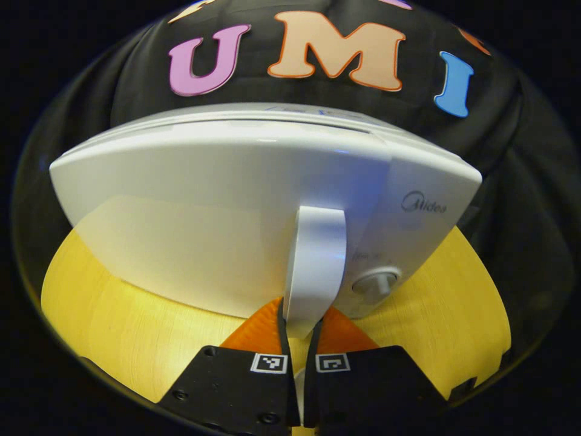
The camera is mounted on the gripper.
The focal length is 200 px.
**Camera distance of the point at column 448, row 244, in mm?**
~350 millimetres.

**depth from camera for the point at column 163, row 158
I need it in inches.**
~2.9 inches.

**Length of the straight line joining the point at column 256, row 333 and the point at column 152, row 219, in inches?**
~4.0 inches.

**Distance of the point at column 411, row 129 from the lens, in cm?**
~42.0 centimetres.

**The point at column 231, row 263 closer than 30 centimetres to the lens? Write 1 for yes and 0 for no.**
1

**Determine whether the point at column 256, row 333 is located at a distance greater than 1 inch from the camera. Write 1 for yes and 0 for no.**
1

